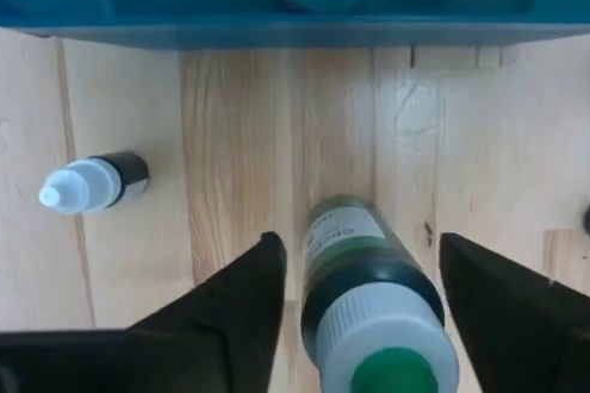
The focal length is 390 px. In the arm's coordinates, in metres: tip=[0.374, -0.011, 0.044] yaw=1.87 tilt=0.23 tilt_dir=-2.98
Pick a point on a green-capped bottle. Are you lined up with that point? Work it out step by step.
Green-capped bottle: pixel (376, 304)
Spot straight below the gripper: (364, 246)
Error right in the picture ≈ -0.002 m
Error up in the picture ≈ 0.000 m
Picture right, in the arm's axes = (cos(yaw), sin(yaw)) = (cos(1.87), sin(1.87)) = (-0.295, 0.956)
Picture up, in the arm's axes = (-sin(yaw), cos(yaw)) = (-0.956, -0.295)
Move = error right × picture right + error up × picture up = -0.002 × (-0.295, 0.956) + 0.000 × (-0.956, -0.295) = (0.001, -0.002) m
Goal = tip + move = (0.374, -0.011) + (0.001, -0.002) = (0.375, -0.013) m
Distance to move = √(0.001² + (-0.002)²) = 0.002 m
Lined up (within 0.02 m)? 0.002 < 0.02, so yes
